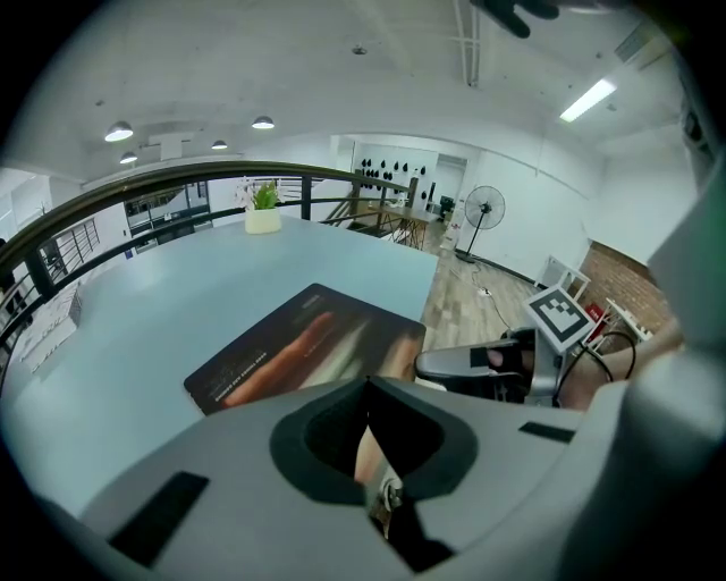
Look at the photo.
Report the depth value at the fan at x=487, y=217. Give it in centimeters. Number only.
258.1

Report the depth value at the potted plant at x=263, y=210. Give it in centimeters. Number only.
45.9

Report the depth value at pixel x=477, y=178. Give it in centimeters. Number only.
254.7

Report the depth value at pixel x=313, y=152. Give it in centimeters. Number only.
390.6

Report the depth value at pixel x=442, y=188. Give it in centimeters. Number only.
466.9

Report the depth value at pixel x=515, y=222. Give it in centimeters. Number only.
248.6

